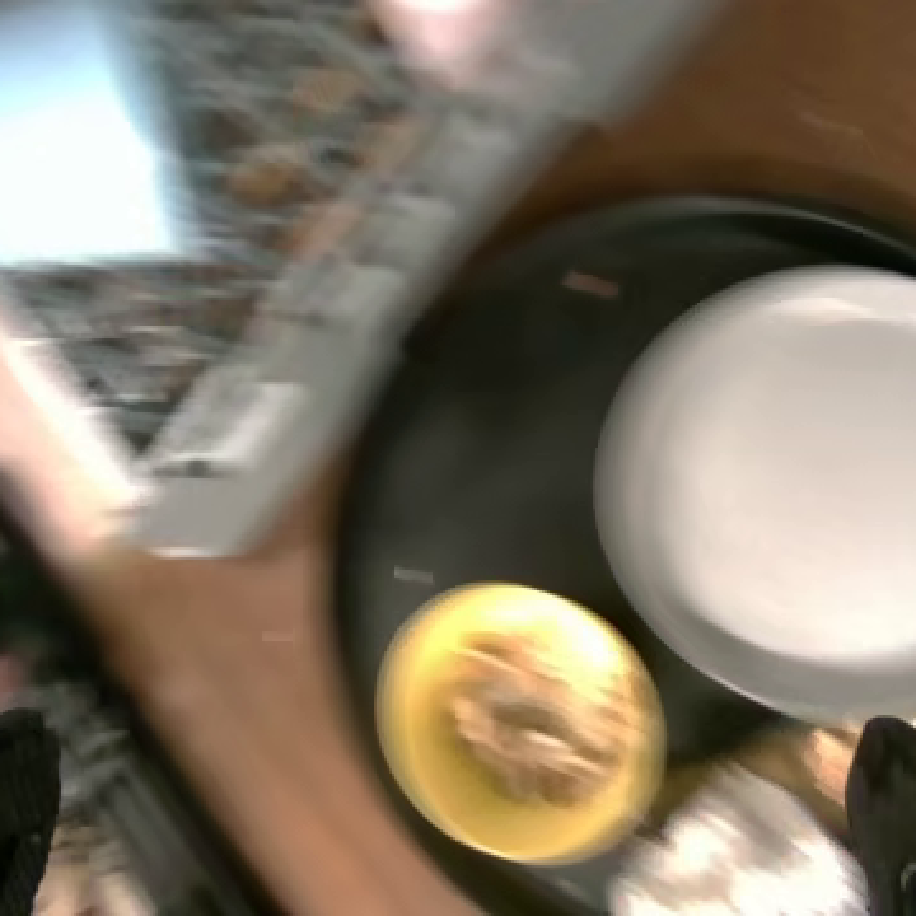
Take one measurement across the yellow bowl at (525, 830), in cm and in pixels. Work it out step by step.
Real size ≈ 12.1 cm
Edge pixels: (520, 586), (520, 861)
Size in the image = 861 − 586 = 275 px
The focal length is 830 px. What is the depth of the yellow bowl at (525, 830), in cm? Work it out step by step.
Depth = focal length × real size / size in the image = 830 × 12.1 / 275 = 36.5 cm
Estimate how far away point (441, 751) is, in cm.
39.9
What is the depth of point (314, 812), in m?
0.457
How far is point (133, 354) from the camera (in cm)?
50.1
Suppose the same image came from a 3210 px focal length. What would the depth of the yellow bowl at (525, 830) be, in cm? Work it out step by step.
Depth = focal length × real size / size in the image = 3210 × 12.1 / 275 = 141.2 cm
